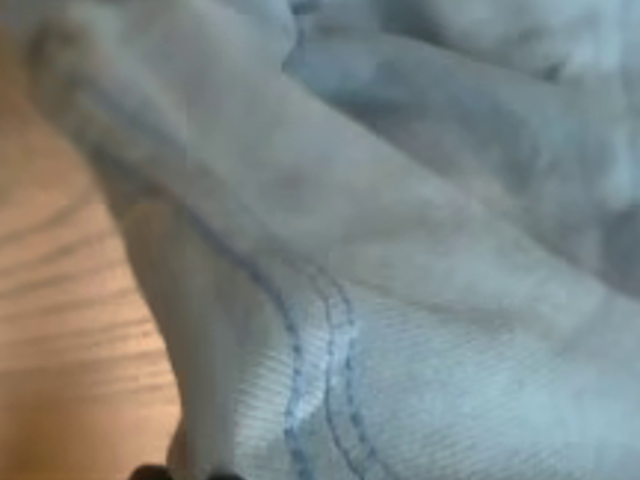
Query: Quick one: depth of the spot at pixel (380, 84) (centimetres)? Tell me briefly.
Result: Close to 30.1 cm.
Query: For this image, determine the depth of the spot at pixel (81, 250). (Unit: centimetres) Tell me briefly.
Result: 32.9 cm from the camera.
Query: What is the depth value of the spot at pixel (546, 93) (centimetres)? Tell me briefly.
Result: Estimated at 31.1 cm.
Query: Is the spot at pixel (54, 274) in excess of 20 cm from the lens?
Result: yes
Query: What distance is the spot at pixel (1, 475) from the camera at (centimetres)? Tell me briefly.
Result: 36.7 cm.
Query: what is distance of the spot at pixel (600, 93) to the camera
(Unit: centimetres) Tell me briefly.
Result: The camera is 31.8 cm from the spot at pixel (600, 93).
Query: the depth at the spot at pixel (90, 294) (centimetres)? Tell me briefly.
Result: It's about 33.8 cm away.
